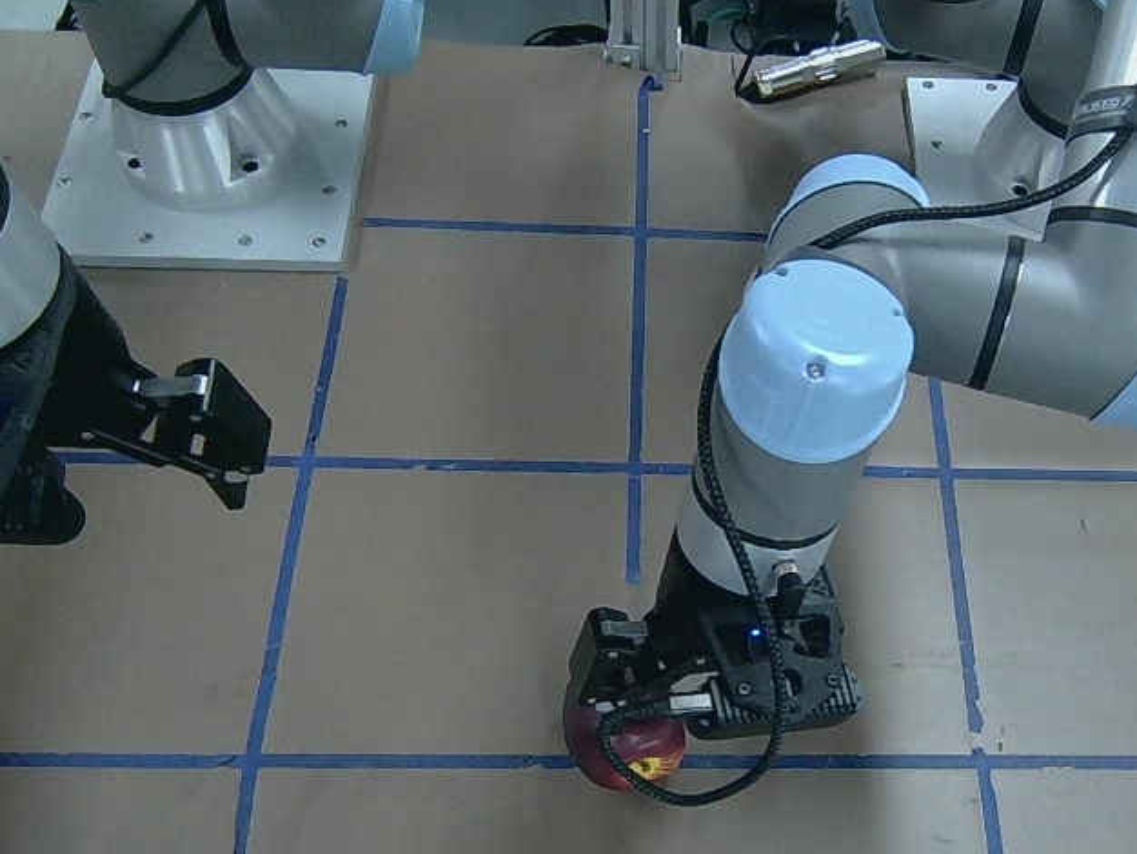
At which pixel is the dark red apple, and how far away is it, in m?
(647, 749), 0.795 m
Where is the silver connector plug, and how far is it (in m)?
(825, 62), 1.183 m
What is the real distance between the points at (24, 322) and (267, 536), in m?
0.478
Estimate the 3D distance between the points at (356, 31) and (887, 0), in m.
0.398
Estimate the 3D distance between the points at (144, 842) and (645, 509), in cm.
40.6
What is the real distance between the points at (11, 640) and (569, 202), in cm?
56.1
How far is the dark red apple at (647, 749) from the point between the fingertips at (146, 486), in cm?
32.8
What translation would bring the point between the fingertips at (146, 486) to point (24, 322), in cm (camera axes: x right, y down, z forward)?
3.6, -4.8, -17.3
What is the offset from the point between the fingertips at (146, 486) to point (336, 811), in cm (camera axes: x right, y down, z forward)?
3.5, 19.9, 19.4
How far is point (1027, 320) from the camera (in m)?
0.579
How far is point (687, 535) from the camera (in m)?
0.605
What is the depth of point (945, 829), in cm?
83.8
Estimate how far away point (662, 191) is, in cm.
111.4
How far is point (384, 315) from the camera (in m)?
1.033
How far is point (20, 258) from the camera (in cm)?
44.7
